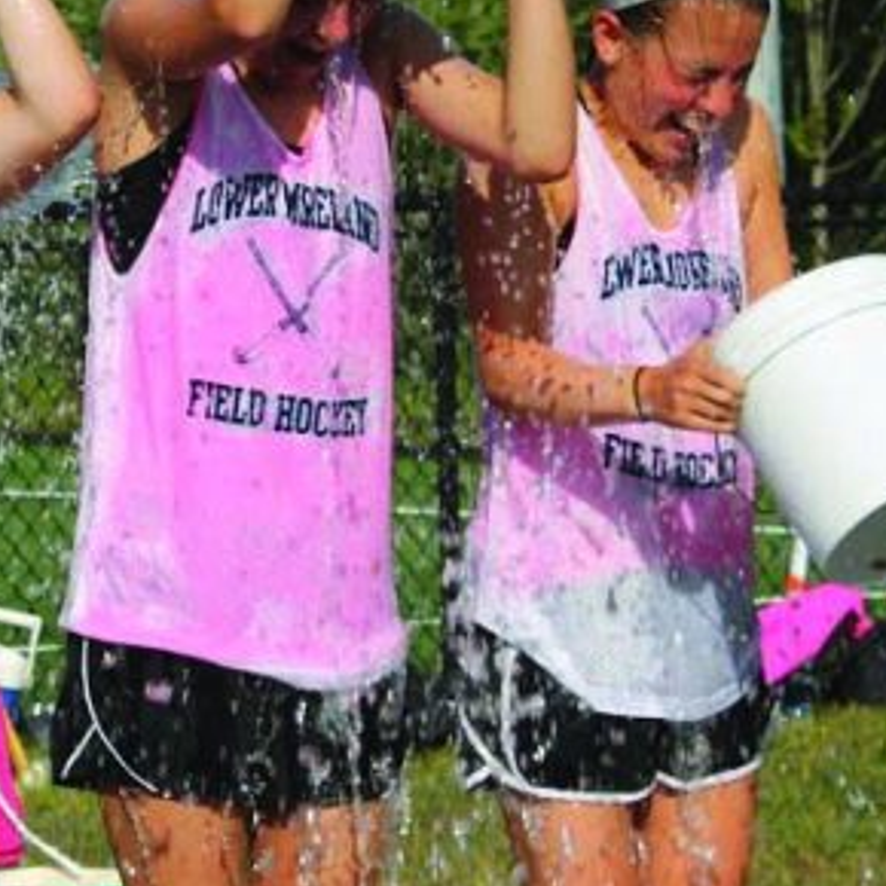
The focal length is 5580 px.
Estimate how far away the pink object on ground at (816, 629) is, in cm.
1555.6
